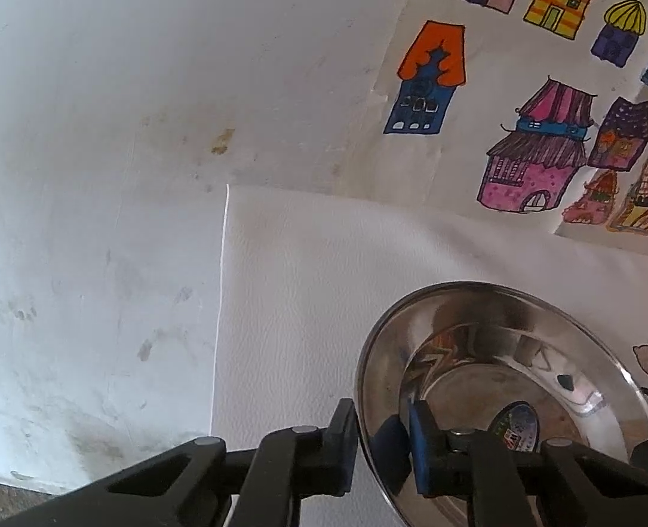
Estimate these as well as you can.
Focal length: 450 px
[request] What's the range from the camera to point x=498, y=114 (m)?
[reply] 0.278 m
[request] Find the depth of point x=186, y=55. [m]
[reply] 0.241 m
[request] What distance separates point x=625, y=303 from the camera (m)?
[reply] 0.289 m
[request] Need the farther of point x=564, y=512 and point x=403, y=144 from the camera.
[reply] point x=403, y=144
